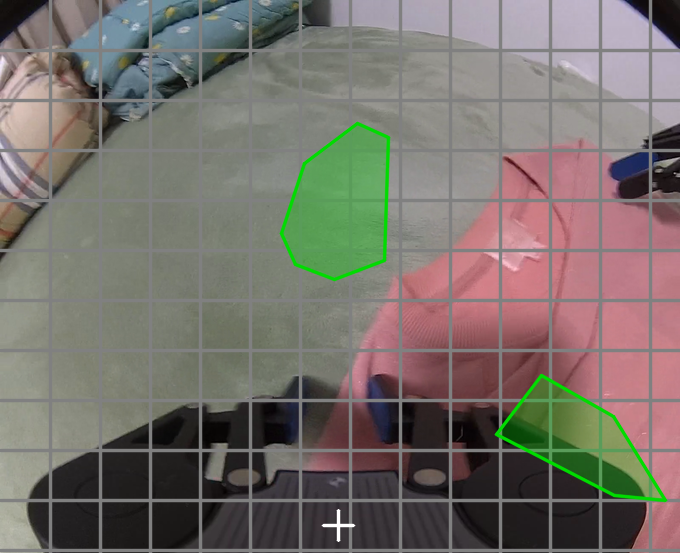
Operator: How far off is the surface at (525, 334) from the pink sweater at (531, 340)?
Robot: 4 mm.
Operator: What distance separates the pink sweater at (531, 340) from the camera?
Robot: 138 mm.
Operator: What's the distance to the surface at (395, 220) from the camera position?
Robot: 197 mm.
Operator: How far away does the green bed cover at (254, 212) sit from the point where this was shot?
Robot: 222 mm.
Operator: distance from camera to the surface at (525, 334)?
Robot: 140 mm.
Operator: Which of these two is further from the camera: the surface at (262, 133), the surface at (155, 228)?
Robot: The surface at (262, 133).
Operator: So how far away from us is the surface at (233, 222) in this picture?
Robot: 221 mm.
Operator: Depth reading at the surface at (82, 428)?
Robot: 154 mm.
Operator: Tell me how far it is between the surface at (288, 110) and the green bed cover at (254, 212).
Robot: 182 mm.
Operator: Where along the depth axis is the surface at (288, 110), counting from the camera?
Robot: 314 mm.
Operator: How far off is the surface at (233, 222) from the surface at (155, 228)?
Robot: 84 mm.
